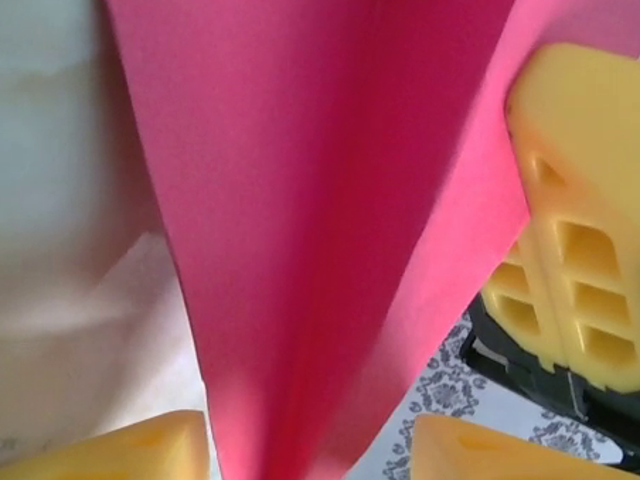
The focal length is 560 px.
[request] Which is nearer to us in this shot, the spot at (33, 322) or the spot at (111, 378)?
[reply] the spot at (33, 322)
[request] Which is nearer to us in this shot, the spot at (567, 269) or the spot at (636, 181)?
[reply] the spot at (636, 181)
[request] Please report the distance between the lens and the spot at (333, 402). (Unit: centimeters)
[reply] 7.9 cm
[request] The spot at (111, 378) to the spot at (204, 462), how far? (Unit: centimeters)
[reply] 2.1 cm
[request] How far does the spot at (286, 288) lie from the point of view of this shot? (Unit: centimeters)
[reply] 7.8 cm
[request] Check whether the distance from the camera to the spot at (204, 462) exceeds 4.1 cm.
[reply] yes
[request] Distance, the spot at (286, 288) to the spot at (33, 322)? (Unit: centimeters)
[reply] 3.3 cm
